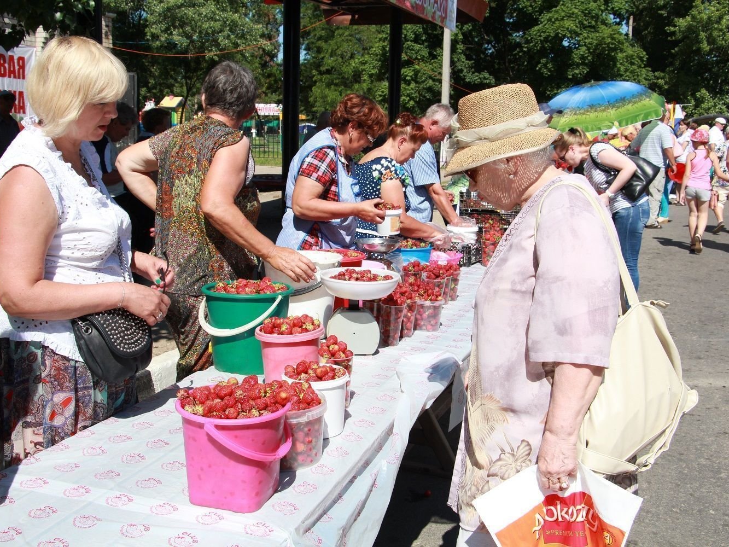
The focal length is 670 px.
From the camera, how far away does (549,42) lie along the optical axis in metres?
28.8

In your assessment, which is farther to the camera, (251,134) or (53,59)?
(251,134)

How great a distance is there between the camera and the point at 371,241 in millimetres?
3849

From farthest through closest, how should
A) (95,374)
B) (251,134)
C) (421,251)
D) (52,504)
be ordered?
1. (251,134)
2. (421,251)
3. (95,374)
4. (52,504)

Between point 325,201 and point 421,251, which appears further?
point 421,251

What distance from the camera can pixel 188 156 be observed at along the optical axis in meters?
2.92

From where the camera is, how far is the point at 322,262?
3075 mm

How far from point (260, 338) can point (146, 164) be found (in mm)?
1347

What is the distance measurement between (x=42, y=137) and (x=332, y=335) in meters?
1.42

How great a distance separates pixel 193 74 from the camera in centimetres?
2837

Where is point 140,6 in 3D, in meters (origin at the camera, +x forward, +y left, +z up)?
(29.06, 9.76, 11.65)

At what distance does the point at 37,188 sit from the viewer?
181 centimetres

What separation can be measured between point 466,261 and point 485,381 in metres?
3.36

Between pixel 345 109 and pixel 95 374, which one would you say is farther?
pixel 345 109

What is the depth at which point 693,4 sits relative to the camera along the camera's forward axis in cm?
3473

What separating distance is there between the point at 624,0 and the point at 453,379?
108 ft

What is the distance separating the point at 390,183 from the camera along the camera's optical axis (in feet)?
14.4

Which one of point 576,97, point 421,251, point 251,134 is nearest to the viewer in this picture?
point 421,251

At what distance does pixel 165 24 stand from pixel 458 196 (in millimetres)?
23035

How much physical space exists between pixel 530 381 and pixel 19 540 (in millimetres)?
1334

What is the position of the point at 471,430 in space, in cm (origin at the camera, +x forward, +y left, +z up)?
(206, -33, -48)

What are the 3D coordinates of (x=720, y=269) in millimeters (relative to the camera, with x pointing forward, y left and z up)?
(9894, -5210, 60)

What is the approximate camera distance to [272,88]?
41.4m
